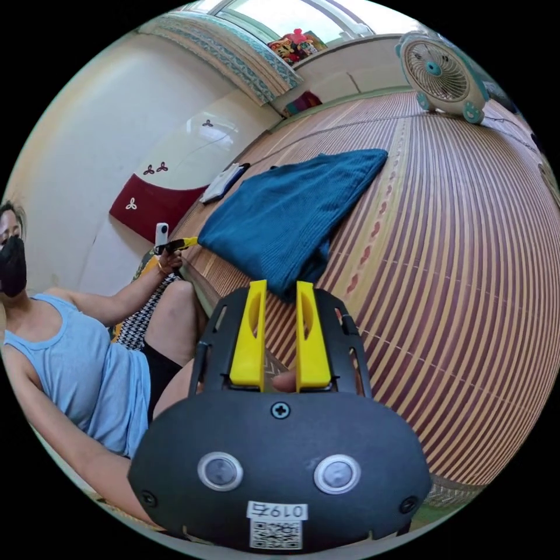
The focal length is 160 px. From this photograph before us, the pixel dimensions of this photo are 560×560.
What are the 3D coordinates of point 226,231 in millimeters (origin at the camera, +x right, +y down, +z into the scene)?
(-258, -244, 716)

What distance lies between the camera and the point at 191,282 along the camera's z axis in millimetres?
982

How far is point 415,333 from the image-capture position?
7.00 inches

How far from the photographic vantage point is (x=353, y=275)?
0.286 metres

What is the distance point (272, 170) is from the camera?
75.7 cm

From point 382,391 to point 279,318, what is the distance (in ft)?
0.794

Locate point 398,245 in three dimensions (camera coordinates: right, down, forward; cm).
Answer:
(21.2, -6.9, 24.5)

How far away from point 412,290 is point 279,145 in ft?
5.343

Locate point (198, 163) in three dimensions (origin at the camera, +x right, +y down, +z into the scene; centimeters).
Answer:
(-112.0, -161.9, 167.5)

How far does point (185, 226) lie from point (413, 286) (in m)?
2.281

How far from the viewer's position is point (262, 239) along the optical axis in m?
0.494

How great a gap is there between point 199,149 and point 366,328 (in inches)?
105.24

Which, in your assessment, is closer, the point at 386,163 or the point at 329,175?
the point at 386,163

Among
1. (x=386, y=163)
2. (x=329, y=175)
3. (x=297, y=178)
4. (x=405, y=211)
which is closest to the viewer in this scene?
(x=405, y=211)

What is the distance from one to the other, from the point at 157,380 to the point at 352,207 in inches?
42.00

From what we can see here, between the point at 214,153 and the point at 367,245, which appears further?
the point at 214,153

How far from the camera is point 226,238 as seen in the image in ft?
2.033

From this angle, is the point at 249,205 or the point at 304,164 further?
the point at 249,205

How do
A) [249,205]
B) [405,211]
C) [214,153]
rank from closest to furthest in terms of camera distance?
[405,211]
[249,205]
[214,153]

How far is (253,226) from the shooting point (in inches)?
23.60

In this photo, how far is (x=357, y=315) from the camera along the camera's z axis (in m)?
0.248

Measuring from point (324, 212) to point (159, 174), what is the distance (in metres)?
2.310

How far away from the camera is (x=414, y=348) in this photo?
0.170 m
